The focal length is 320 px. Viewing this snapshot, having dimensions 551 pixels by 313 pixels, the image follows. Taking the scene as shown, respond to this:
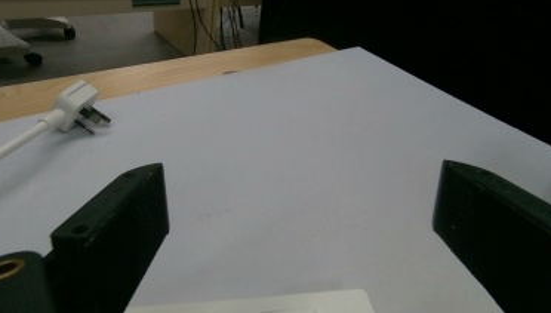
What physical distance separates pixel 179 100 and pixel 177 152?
83 millimetres

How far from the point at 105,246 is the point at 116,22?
7.166ft

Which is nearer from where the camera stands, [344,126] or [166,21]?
[344,126]

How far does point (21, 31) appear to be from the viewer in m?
1.569

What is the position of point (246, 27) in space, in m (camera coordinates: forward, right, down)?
(1.867, -0.169, -0.749)

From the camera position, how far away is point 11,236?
0.188 meters

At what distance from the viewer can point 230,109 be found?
13.33 inches

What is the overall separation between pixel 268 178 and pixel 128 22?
2036 mm

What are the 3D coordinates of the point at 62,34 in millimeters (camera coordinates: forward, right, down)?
(1634, -1105, -632)

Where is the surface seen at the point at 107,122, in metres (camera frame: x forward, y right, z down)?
(0.276, -0.147, -0.030)

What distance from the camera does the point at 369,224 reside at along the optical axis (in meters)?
0.253

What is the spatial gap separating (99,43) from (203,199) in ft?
5.741

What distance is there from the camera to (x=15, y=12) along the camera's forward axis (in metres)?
1.047

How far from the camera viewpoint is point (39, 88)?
0.335m

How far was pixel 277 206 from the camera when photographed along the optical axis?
248mm

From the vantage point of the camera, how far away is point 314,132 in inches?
13.21

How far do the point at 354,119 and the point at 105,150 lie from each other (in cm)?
25.9

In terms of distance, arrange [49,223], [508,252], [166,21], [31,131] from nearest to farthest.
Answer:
[508,252], [49,223], [31,131], [166,21]

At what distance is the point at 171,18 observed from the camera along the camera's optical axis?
165.5 cm

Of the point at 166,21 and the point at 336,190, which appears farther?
the point at 166,21

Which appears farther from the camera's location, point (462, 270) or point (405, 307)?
point (462, 270)

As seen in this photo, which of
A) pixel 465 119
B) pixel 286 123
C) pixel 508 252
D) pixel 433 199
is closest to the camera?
pixel 508 252

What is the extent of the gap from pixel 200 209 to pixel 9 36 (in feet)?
5.325
